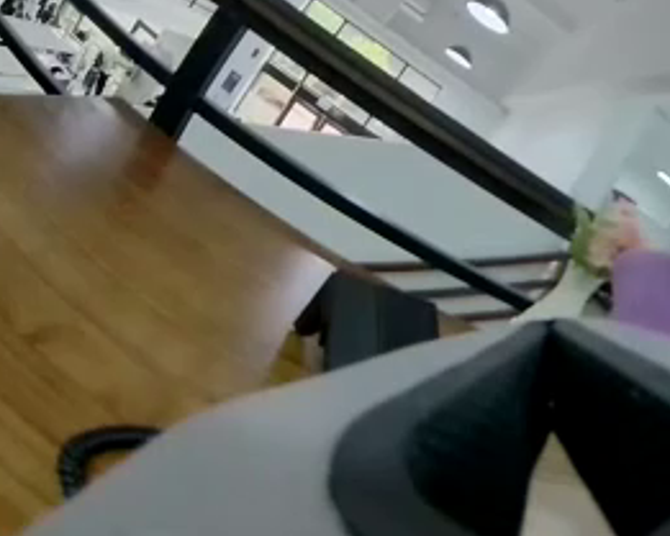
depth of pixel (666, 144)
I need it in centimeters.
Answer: 316.2 centimeters
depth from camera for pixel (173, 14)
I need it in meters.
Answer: 5.610 meters
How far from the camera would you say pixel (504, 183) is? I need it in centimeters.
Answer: 70.4 centimeters
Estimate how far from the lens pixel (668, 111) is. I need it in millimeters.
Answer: 2937 millimeters
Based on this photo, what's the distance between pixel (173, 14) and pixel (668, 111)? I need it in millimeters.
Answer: 7238 millimeters
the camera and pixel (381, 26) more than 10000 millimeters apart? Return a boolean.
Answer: False
